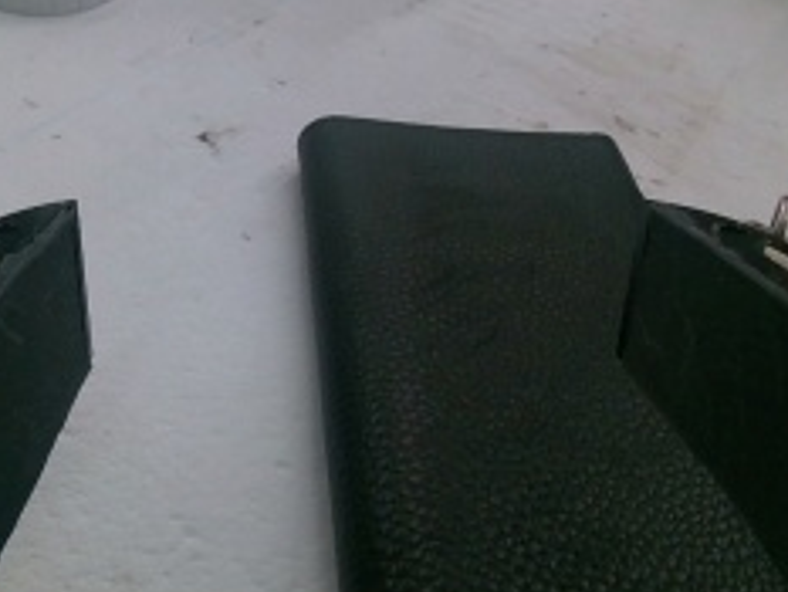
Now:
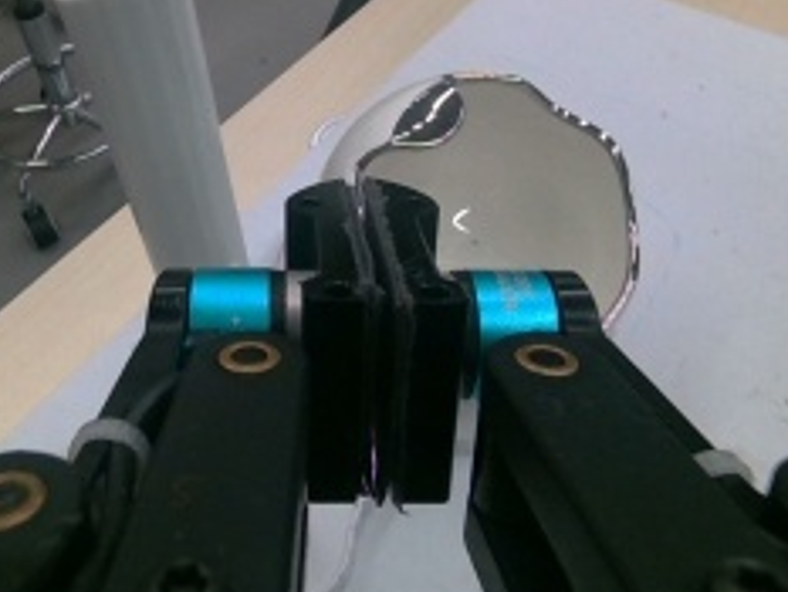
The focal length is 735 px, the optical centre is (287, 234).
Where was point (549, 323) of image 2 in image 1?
on the gripper
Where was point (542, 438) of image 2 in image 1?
on the gripper
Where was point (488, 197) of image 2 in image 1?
out of view
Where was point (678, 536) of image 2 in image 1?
on the gripper
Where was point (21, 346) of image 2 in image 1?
out of view
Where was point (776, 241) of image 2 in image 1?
out of view
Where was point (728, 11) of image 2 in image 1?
out of view
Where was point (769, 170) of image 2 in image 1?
out of view
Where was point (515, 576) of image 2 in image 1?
on the gripper
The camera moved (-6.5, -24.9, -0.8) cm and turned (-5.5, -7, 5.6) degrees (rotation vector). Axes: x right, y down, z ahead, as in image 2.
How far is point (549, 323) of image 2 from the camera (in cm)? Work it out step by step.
Same point in image 1: it moves with the camera, so can't triangulate
Estimated depth ~ 8.6 cm
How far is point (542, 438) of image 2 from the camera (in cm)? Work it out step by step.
Same point in image 1: it moves with the camera, so can't triangulate
Estimated depth ~ 6.3 cm
